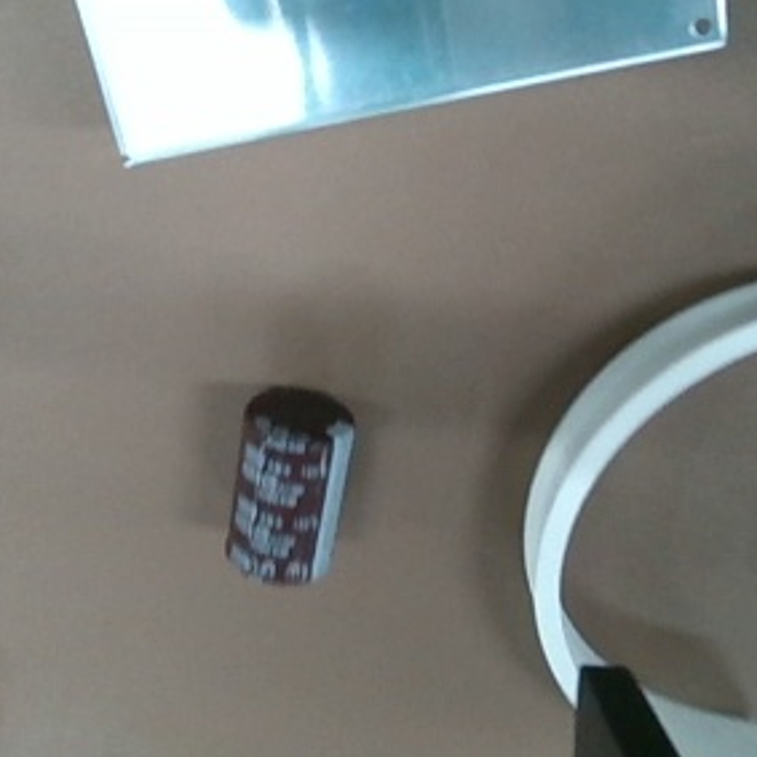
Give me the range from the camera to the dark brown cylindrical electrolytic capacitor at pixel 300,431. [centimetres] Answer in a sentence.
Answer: It's roughly 26.8 centimeters from the lens.
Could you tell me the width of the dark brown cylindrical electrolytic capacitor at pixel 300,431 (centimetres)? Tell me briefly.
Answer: 2.7 centimeters or so.
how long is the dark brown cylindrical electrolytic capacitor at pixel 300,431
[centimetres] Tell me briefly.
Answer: Best guess, 5.2 centimeters.
